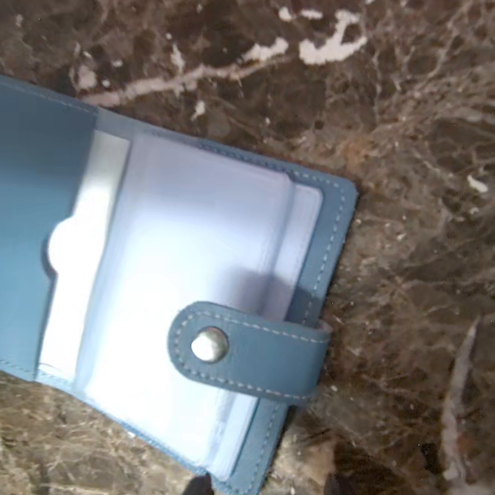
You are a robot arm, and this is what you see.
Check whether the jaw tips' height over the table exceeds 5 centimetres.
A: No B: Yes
A
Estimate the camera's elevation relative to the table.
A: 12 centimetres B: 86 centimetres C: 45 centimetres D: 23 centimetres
A
